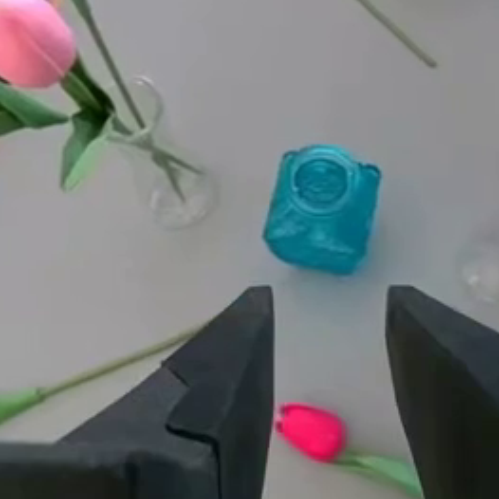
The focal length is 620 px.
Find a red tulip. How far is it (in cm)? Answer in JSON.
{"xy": [310, 427], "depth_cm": 40.5}
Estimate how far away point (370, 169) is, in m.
0.40
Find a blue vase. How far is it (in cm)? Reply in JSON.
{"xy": [327, 192], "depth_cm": 36.5}
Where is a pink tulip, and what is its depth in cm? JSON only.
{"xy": [10, 25], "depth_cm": 18.4}
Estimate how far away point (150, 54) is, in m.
0.56
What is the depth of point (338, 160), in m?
0.37
